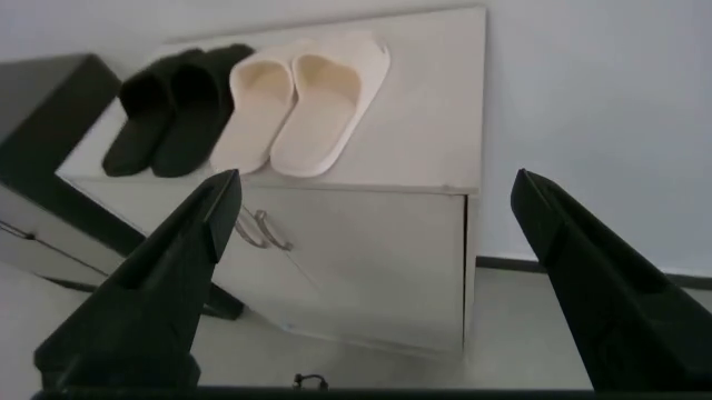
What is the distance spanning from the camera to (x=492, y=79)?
20.07 inches

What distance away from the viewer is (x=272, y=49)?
1.709 ft

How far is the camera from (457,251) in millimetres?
470

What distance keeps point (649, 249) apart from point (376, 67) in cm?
77.6

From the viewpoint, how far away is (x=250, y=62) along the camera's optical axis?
1.673 feet

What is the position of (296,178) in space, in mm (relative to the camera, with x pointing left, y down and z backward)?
(66, -24, -412)

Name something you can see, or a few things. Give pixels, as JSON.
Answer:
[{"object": "cream slippers", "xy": [298, 102]}]

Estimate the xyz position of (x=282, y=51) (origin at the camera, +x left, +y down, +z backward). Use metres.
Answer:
(0.102, -0.208, -0.510)

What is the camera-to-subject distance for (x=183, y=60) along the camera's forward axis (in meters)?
0.532

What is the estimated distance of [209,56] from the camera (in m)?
0.529

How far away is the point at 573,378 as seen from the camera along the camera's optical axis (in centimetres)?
82.6

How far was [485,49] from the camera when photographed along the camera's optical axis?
471 millimetres
